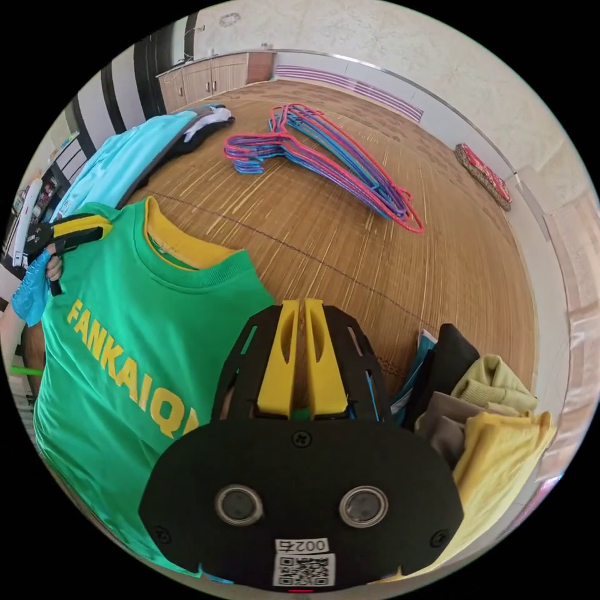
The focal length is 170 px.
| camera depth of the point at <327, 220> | 282 millimetres. |
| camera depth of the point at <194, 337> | 172 millimetres. |
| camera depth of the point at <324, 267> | 255 millimetres. |
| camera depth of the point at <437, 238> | 338 millimetres. |
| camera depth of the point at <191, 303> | 187 millimetres. |
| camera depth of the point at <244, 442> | 42 millimetres. |
